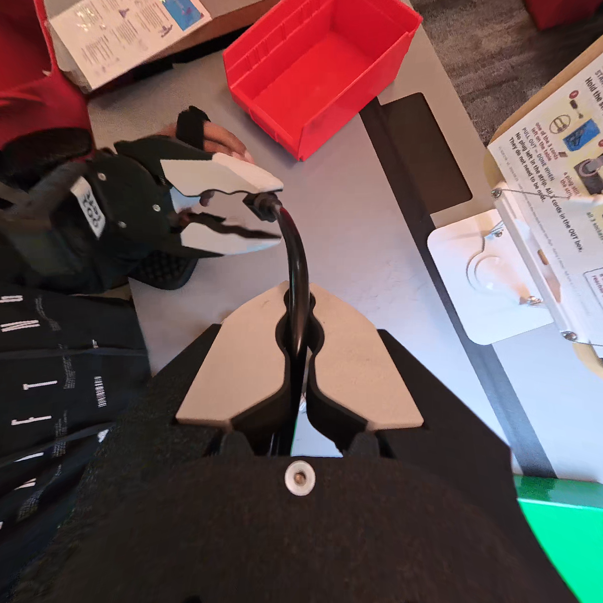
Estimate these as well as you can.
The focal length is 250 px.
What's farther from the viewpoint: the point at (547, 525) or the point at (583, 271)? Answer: point at (547, 525)
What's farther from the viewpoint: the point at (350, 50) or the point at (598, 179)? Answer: point at (350, 50)
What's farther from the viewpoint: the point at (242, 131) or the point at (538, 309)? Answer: point at (242, 131)
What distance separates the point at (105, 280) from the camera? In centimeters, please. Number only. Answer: 44.8
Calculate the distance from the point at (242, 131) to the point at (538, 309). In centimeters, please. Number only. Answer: 66.9
